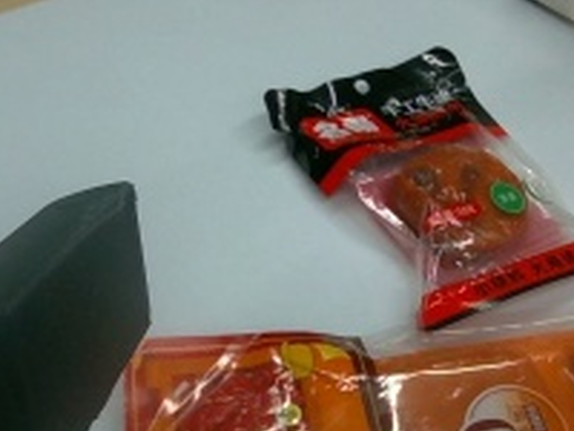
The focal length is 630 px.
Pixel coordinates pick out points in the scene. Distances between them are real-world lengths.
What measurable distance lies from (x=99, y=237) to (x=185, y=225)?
199 mm

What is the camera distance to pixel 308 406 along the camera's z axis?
21.3cm

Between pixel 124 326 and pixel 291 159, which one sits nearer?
pixel 124 326

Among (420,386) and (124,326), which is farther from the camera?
(420,386)

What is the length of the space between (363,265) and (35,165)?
163mm

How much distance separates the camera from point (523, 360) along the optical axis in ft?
0.711

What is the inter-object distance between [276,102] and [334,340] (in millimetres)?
132

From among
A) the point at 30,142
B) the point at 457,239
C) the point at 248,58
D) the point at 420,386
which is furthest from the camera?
the point at 248,58

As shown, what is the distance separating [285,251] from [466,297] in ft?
0.265

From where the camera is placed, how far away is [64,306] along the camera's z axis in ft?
0.252

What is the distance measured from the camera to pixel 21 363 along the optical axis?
0.068 m

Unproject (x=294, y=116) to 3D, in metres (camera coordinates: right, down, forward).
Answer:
(0.004, -0.049, 0.313)

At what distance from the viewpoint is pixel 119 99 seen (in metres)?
0.344

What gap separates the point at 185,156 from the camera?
31.5 centimetres

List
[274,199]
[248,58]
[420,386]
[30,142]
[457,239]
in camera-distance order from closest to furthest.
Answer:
[420,386], [457,239], [274,199], [30,142], [248,58]

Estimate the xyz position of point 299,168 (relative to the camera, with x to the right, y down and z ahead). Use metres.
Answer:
(0.007, -0.023, 0.309)

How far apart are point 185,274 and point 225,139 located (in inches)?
3.36

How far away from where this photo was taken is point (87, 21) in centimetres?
39.3

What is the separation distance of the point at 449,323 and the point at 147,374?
112mm

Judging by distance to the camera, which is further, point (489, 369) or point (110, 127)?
point (110, 127)

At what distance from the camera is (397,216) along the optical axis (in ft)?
0.878

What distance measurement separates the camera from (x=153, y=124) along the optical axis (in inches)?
12.99

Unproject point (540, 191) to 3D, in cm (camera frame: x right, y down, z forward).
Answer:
(12.3, -1.2, 29.1)
